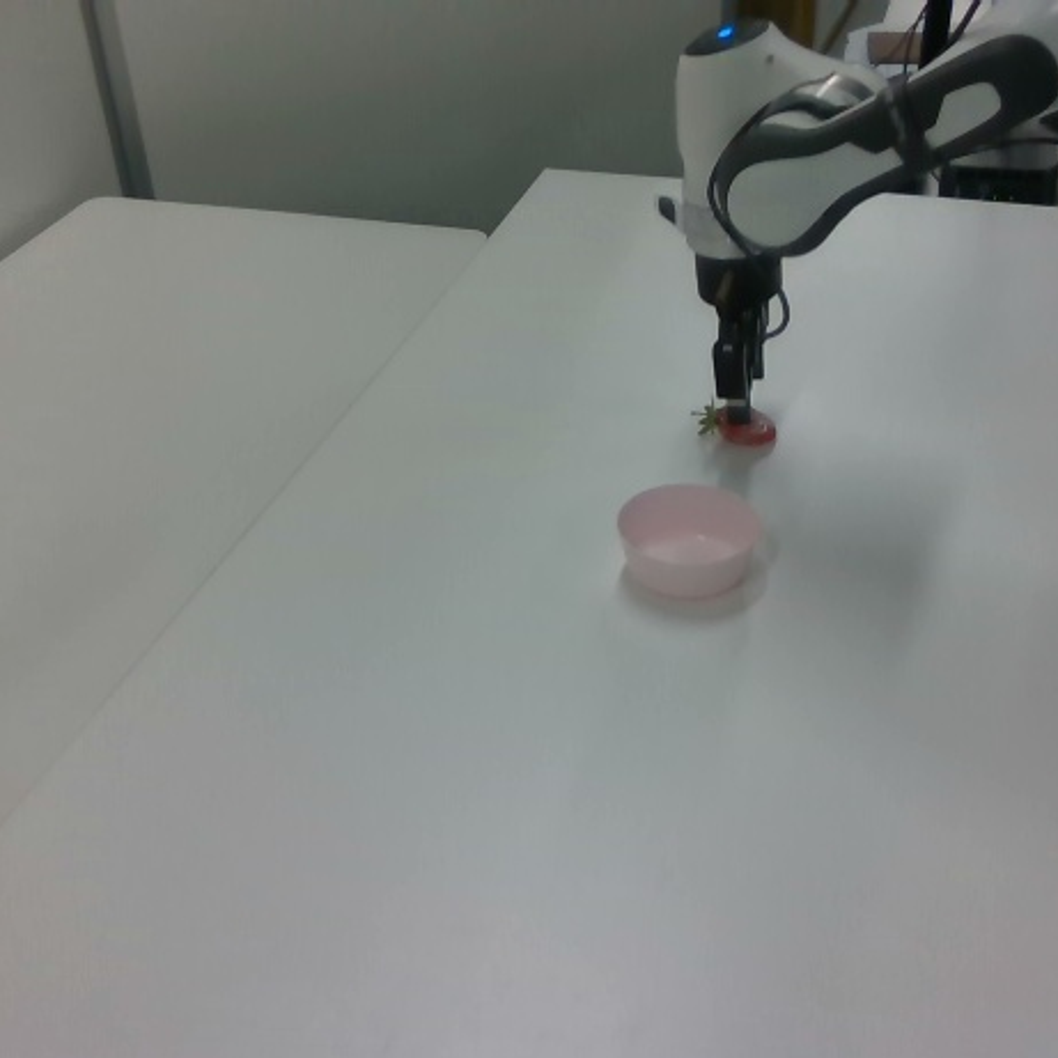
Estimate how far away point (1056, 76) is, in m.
0.91
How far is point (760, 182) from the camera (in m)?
1.03
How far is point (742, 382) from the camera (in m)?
1.24
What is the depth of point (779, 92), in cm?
109.7
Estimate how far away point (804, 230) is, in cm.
103.8
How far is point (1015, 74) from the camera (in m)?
0.91
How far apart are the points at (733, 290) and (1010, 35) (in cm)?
34.6
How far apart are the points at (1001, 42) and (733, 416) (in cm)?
44.4
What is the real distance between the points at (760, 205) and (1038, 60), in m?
0.21
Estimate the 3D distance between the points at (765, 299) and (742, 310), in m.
0.02
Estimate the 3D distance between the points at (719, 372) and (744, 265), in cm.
9.7
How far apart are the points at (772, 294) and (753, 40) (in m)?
0.23
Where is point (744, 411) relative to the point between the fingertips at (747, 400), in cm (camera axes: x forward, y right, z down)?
-4.4, -1.1, 1.5
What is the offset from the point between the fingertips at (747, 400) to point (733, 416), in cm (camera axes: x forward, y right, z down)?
-4.0, -2.1, 1.9
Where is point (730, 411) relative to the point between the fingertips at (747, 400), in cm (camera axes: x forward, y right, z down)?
-4.2, -2.4, 1.5
